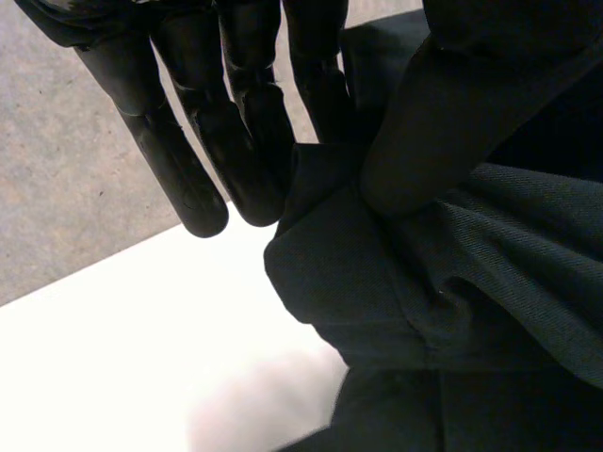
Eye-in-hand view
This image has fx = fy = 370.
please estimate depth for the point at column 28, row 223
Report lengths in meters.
0.549
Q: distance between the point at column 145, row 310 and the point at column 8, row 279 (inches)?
11.9
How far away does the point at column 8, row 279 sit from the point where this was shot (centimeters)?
55.7
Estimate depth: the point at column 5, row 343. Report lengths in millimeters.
450
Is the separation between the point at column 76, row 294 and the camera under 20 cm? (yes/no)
No
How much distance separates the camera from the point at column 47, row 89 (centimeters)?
51.4
